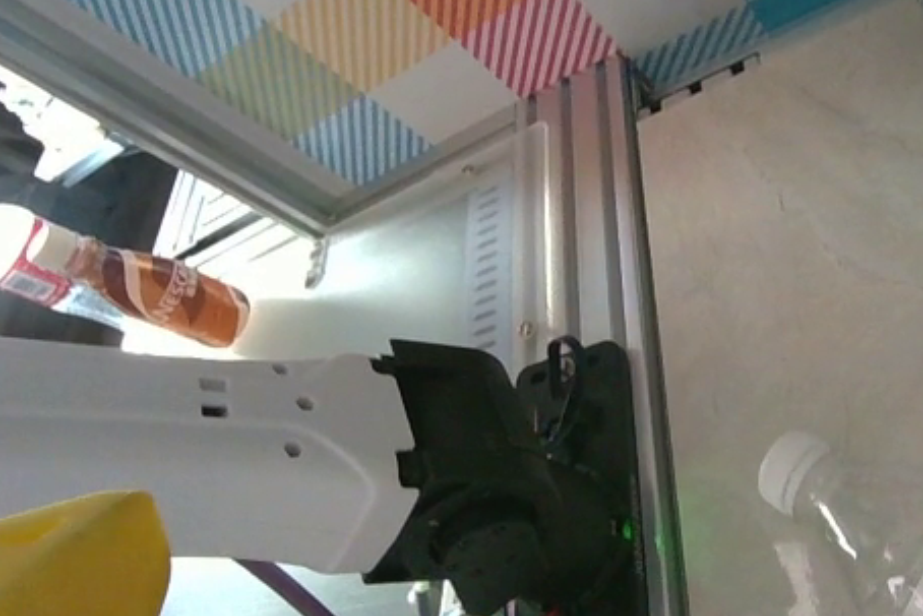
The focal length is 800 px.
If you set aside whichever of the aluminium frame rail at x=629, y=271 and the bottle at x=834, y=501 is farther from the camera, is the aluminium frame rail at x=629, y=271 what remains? No.
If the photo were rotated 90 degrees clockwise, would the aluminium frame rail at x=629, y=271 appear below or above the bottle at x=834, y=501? Above.
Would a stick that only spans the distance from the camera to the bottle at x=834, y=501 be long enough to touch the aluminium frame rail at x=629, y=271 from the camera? No.
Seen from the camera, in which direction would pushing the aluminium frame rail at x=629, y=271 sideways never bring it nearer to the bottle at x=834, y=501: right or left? Left.
